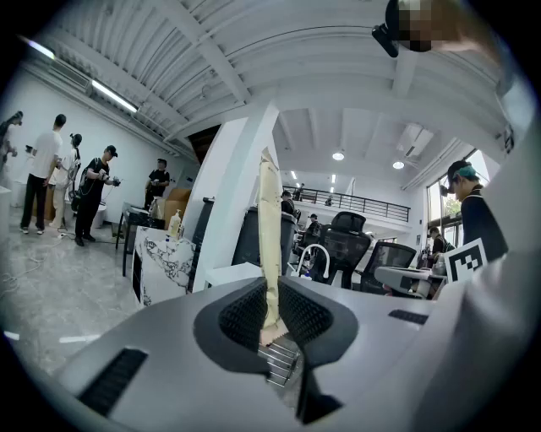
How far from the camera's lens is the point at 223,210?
1038mm

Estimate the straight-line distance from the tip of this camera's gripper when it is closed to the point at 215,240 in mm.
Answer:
1035

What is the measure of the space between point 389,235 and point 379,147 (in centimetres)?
400.3

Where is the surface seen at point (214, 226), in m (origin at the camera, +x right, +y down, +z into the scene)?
(-0.498, 0.092, 1.037)

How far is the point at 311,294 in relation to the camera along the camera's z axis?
75 mm

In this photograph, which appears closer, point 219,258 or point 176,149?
point 219,258

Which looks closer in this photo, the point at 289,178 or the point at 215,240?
the point at 215,240

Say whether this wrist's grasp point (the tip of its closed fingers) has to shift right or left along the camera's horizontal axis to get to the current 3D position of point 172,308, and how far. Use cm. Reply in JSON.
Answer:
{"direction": "left", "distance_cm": 6.4}

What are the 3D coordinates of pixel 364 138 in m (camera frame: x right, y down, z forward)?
(3.901, -3.270, 4.207)

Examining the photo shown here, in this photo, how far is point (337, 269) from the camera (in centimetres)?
99.9

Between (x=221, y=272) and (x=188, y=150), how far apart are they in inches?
147.45

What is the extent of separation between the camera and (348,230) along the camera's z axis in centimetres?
99.2

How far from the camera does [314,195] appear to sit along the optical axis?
267.95 inches

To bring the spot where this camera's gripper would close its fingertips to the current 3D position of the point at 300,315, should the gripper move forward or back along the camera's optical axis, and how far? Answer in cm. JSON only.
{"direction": "back", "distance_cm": 3.4}

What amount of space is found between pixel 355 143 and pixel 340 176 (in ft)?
6.26

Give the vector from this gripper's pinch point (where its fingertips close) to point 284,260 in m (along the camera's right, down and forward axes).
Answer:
(0.111, 0.384, 1.099)

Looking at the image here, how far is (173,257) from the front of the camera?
88.5 centimetres

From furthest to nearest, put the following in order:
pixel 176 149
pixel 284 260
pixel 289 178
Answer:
pixel 289 178
pixel 176 149
pixel 284 260

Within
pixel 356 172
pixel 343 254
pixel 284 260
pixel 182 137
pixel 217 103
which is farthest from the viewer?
pixel 356 172

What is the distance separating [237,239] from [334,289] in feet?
3.96

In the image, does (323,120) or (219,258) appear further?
(323,120)

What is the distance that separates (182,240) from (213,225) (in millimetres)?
386

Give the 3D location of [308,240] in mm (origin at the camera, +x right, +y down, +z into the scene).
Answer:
(971, 683, 3362)

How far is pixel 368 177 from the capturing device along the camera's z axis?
17.610ft

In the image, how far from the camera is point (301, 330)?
0.237ft

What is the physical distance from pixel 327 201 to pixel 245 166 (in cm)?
604.3

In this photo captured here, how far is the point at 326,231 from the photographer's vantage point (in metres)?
1.03
